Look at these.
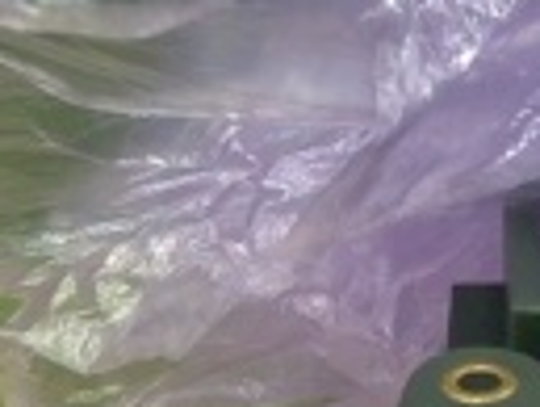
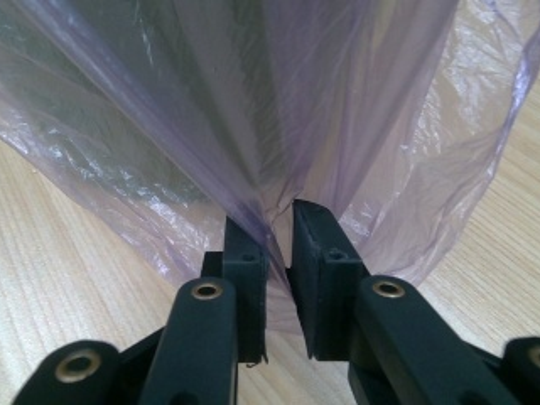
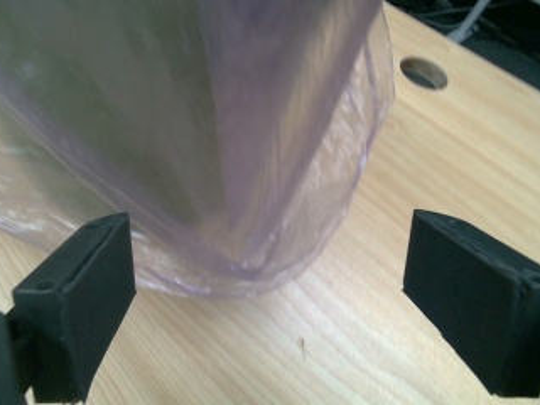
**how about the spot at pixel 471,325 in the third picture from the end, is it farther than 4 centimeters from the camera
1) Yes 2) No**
1)

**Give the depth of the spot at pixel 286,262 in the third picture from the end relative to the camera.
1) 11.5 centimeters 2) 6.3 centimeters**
1)

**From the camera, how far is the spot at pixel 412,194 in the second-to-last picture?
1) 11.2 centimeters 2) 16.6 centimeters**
2)

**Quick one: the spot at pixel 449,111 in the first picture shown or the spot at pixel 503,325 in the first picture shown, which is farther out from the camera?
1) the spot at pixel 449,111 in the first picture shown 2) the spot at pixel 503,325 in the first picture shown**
1)

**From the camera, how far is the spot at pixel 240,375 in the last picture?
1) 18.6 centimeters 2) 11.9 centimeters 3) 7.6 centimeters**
1)

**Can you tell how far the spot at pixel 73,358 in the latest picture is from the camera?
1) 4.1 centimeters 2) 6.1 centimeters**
2)

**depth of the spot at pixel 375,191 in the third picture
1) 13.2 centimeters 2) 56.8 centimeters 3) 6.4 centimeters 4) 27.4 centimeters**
4)

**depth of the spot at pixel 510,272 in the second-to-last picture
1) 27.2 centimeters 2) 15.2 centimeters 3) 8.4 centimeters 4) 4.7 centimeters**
2)

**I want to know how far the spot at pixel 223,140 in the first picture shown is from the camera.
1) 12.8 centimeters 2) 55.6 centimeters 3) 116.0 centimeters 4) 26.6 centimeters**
1)

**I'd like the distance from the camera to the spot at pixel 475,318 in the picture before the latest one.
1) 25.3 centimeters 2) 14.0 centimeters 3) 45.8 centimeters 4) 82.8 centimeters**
2)

